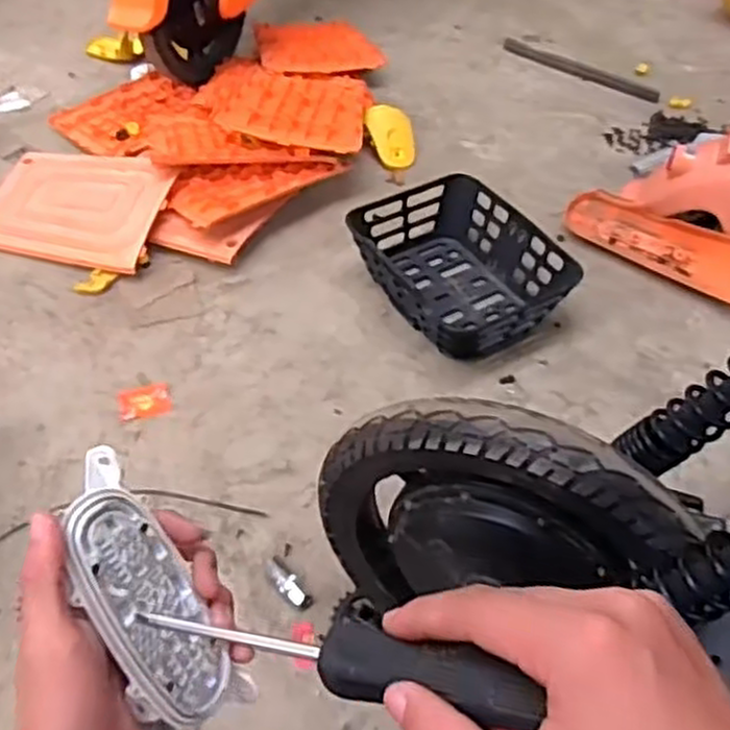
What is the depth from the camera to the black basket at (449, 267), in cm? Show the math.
Opposite edges: (386, 196), (533, 334)
Real span across the view ≈ 32.7 cm
Span in pixels = √((533 − 386)² + (334 − 196)²) = 202 px
Focal length ≈ 780 px
Distance from the camera = focal length × real span ÷ span in pixels = 780 × 32.7 ÷ 202 = 126.3 cm
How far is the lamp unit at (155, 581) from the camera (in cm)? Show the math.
Opposite edges: (87, 451), (227, 702)
Real span across the view ≈ 14.4 cm
Span in pixels = √((227 − 87)² + (702 − 451)²) = 287 px
Distance from the camera = focal length × real span ÷ span in pixels = 780 × 14.4 ÷ 287 = 39.1 cm
